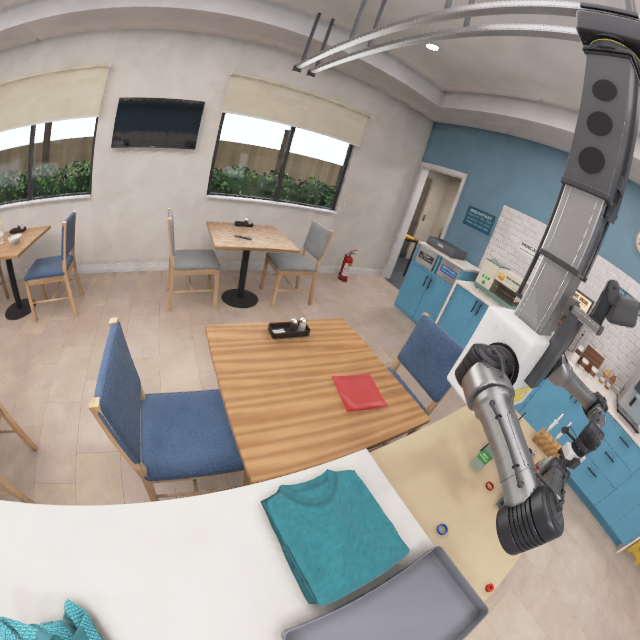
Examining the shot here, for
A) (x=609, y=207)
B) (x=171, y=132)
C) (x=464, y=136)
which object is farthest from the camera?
(x=464, y=136)

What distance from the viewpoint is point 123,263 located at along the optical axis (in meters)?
2.71

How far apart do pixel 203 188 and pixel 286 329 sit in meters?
2.37

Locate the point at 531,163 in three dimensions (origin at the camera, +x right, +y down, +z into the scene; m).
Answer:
(2.575, -1.906, 2.275)

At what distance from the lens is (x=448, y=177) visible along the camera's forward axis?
5.69 metres

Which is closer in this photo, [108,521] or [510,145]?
[108,521]

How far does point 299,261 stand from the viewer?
301.7 cm

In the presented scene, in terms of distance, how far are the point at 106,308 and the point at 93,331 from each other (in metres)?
0.38

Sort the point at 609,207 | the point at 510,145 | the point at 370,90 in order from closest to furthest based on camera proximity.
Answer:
1. the point at 609,207
2. the point at 510,145
3. the point at 370,90

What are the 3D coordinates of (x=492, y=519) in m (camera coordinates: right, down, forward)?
(0.628, 0.727, 0.679)

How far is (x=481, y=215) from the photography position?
9.982ft

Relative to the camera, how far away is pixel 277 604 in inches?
14.69

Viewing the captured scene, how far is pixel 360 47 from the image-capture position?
73.93 inches

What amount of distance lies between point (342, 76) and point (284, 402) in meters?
3.72

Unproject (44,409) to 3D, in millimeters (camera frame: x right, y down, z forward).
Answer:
(-1853, 602, 1119)

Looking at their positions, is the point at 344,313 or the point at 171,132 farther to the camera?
the point at 344,313

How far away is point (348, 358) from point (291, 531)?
2.917 feet

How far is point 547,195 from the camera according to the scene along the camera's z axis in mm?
2203

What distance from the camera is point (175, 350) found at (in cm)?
203.0

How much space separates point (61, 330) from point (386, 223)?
455.6 centimetres

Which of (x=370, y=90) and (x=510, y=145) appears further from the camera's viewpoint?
(x=370, y=90)

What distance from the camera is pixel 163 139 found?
2.13 meters

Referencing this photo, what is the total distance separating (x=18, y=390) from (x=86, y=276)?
1833 millimetres
